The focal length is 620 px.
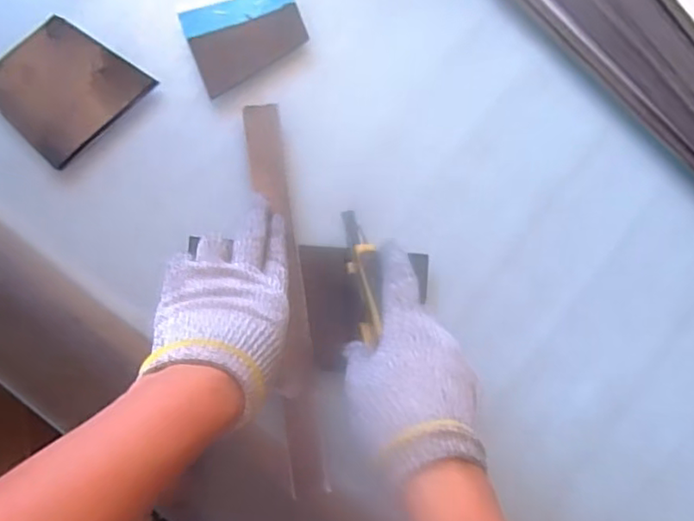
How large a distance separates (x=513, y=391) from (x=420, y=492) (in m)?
0.21

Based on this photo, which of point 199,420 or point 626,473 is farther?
point 626,473

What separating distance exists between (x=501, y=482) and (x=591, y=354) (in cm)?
12.3

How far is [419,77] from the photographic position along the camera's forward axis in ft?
1.70

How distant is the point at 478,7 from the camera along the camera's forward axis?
1.737ft

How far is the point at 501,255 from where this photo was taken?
494mm

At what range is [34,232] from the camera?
0.46 meters

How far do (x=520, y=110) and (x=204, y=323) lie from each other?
1.023 feet

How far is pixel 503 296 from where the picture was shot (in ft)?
1.60

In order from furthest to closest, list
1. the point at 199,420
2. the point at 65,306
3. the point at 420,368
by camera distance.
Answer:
the point at 65,306
the point at 420,368
the point at 199,420

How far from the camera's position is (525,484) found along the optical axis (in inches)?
18.08

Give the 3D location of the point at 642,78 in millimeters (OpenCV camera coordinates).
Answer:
(236, -143, 523)

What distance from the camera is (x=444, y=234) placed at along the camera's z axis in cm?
49.6

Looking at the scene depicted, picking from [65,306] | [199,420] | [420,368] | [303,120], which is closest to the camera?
[199,420]

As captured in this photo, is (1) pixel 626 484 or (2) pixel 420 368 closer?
(2) pixel 420 368

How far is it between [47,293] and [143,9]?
0.791 ft

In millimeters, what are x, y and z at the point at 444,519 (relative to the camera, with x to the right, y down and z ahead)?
(47, 125, 286)

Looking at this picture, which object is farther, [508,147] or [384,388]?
[508,147]

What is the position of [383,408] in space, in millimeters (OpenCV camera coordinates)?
(19, 79, 322)

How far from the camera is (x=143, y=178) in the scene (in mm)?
487

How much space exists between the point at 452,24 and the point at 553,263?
21.0cm

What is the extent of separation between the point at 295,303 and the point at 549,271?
20.3 centimetres

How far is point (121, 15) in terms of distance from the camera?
1.665ft
